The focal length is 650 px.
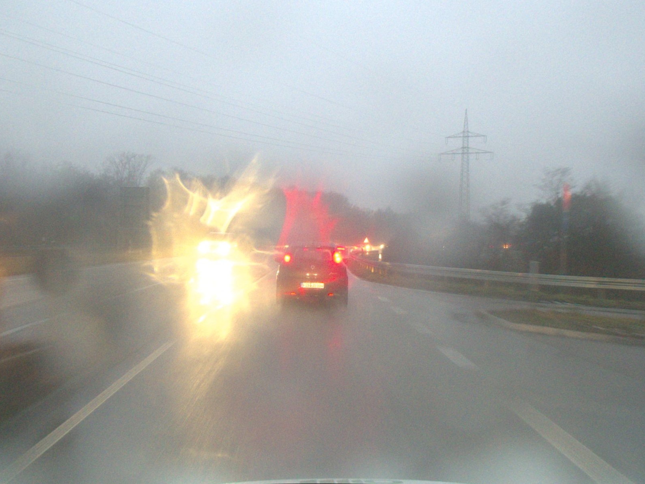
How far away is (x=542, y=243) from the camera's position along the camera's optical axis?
24.0 meters

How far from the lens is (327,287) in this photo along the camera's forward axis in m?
13.7

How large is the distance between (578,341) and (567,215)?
9.45 meters

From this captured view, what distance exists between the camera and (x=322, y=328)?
1368cm

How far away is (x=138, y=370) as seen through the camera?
24.2ft

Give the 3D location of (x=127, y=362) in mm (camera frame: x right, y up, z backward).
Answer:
(-2234, -1316, -7433)

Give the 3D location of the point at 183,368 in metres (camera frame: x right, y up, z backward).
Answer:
(-1.57, -1.36, -7.33)

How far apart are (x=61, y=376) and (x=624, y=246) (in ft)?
73.0

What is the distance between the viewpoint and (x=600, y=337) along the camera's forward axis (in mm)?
11374

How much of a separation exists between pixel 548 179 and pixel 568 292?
176 inches

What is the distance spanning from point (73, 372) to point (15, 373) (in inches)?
22.5

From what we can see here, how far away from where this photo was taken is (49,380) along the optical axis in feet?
20.5

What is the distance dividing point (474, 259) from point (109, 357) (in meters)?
22.1

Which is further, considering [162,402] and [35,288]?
[35,288]

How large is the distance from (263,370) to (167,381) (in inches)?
48.8

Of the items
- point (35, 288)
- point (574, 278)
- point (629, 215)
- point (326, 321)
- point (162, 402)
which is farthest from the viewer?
point (629, 215)

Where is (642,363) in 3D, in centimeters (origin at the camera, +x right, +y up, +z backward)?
(438, -159, -896)

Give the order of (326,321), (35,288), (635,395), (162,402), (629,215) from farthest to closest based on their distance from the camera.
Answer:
(629,215) → (326,321) → (35,288) → (635,395) → (162,402)

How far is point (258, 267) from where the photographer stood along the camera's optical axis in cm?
1356

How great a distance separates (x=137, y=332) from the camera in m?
9.81

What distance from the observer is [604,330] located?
455 inches

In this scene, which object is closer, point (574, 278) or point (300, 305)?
point (300, 305)
